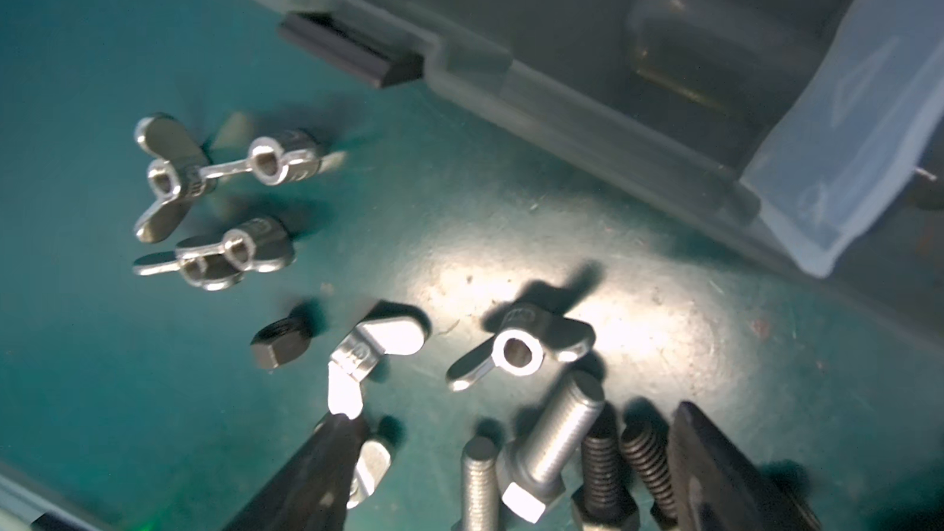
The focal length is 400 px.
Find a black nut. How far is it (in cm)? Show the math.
Pixel: (281, 341)
Endpoints: (272, 322), (290, 361)
Size in pixels = sqrt((290 - 272)^2 + (361 - 322)^2) = 43 px
True size ≈ 1.9 cm
Depth = focal length * true size / size in pixels = 400 * 1.9 / 43 = 17.7 cm
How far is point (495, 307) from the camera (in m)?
0.150
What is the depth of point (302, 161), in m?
0.149
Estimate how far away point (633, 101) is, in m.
0.117
